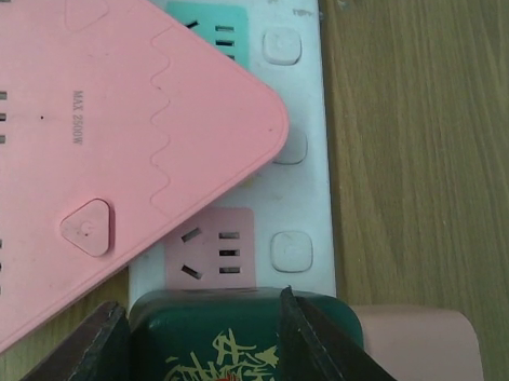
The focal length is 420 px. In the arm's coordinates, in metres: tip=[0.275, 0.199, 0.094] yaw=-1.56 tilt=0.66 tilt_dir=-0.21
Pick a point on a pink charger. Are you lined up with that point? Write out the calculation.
Pink charger: pixel (65, 124)
Where the gripper would land if it went straight down: (204, 322)
Gap right in the image ~ -0.036 m
Gap up in the image ~ 0.053 m
Image right, in the arm's axes = (cos(yaw), sin(yaw)) = (cos(-1.56), sin(-1.56)) = (0.011, -1.000)
Image up, in the arm's axes = (-sin(yaw), cos(yaw)) = (1.000, 0.011)
Move = gap right * image right + gap up * image up = -0.036 * (0.011, -1.000) + 0.053 * (1.000, 0.011) = (0.053, 0.037) m
New position = tip + move = (0.275, 0.199) + (0.053, 0.037) = (0.328, 0.236) m
Distance to move = sqrt(0.053**2 + 0.037**2) = 0.065 m
Lined up (within 0.02 m)? 0.065 >= 0.02, so no
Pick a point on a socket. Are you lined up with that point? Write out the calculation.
Socket: pixel (220, 25)
Where the gripper would land if it went straight down: (204, 322)
Gap right in the image ~ 0.017 m
Gap up in the image ~ 0.107 m
Image right, in the arm's axes = (cos(yaw), sin(yaw)) = (cos(-1.56), sin(-1.56)) = (0.011, -1.000)
Image up, in the arm's axes = (-sin(yaw), cos(yaw)) = (1.000, 0.011)
Move = gap right * image right + gap up * image up = 0.017 * (0.011, -1.000) + 0.107 * (1.000, 0.011) = (0.107, -0.016) m
New position = tip + move = (0.275, 0.199) + (0.107, -0.016) = (0.382, 0.183) m
Distance to move = sqrt(0.107**2 + (-0.016)**2) = 0.108 m
Lined up (within 0.02 m)? 0.108 >= 0.02, so no
